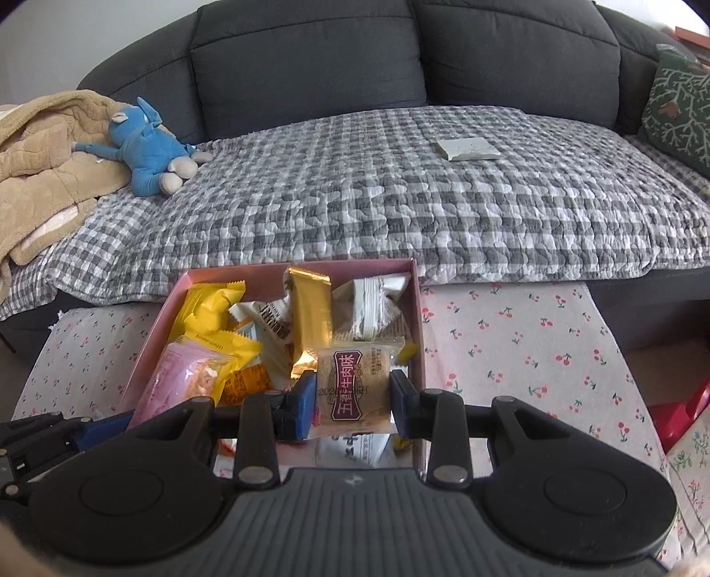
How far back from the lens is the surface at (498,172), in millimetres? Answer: roughly 355 millimetres
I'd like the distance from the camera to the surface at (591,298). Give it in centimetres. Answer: roughly 30 centimetres
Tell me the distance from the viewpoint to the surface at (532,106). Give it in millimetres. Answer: roughly 605 millimetres
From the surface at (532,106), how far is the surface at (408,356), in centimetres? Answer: roughly 74 centimetres
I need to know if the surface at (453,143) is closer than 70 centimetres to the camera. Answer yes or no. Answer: yes
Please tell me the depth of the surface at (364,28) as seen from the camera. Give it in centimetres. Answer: roughly 58 centimetres
